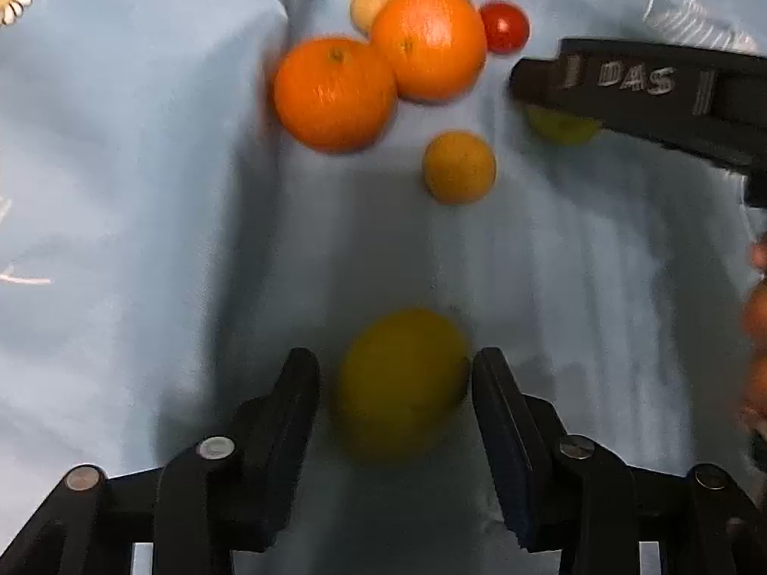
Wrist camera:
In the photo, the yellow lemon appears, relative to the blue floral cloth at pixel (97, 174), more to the right.
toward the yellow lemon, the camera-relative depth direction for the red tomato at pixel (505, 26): closer
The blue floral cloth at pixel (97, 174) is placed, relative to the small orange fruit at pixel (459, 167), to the left in this shot.
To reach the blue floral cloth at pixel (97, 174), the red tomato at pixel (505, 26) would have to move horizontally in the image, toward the left.
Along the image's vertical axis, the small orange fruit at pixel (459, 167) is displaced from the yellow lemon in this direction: up.
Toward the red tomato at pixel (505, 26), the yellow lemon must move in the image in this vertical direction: up.
